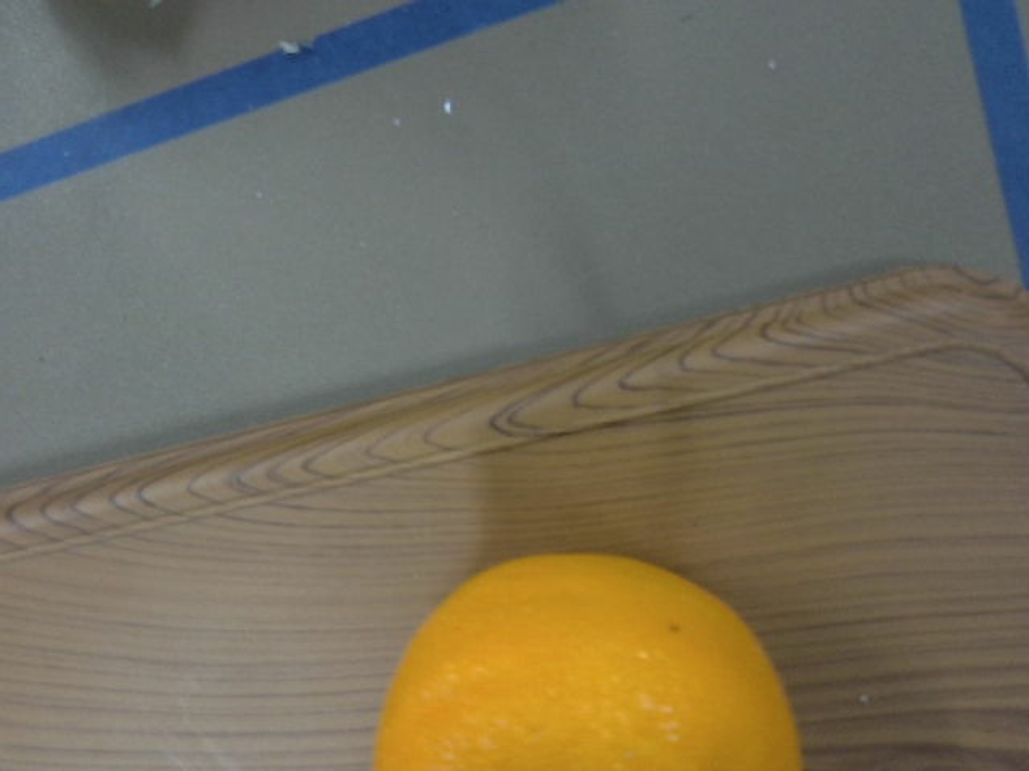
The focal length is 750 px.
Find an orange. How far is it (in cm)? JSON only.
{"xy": [563, 662], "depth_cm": 11.9}
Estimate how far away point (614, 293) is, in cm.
16.8
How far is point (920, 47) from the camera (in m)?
0.151
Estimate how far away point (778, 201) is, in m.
0.159
